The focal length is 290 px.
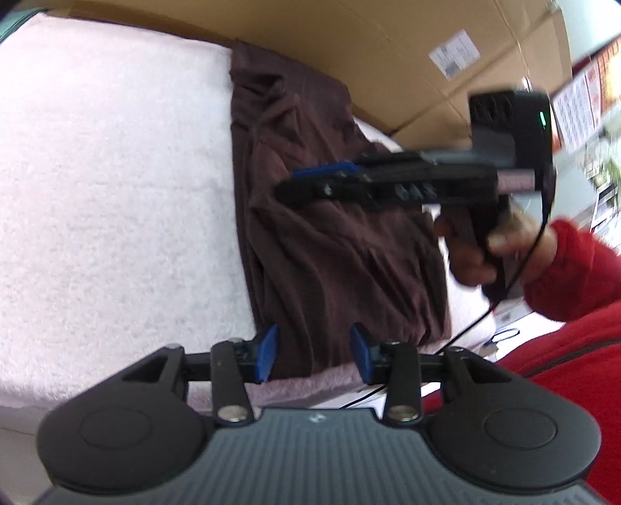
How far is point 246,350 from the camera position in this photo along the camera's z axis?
3.80 inches

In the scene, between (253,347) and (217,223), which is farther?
(217,223)

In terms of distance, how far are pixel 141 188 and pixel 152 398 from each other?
15.2 cm

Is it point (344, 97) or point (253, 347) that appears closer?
point (253, 347)

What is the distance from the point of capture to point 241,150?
22.4 centimetres

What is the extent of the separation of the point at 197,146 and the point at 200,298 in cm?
13.0

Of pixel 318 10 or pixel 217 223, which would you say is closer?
pixel 217 223

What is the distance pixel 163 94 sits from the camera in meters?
0.211

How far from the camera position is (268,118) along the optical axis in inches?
9.82

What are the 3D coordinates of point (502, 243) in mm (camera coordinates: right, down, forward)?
(130, -11, 178)

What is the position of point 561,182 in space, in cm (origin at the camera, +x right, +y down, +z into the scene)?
(98.0, -30.7, 83.9)

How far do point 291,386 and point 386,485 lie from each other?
0.447ft

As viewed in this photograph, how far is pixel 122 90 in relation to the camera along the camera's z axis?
181 millimetres

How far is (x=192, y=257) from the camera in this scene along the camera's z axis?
6.56 inches

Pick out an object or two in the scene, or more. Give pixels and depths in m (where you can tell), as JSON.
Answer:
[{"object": "red sleeve", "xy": [563, 264]}, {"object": "white fleecy cover", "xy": [117, 175], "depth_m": 0.153}, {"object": "dark brown garment", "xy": [330, 253], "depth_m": 0.193}]

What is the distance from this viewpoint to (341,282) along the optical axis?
19.7 cm

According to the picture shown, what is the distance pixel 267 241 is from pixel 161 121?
0.477 feet

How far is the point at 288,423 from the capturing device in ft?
0.184
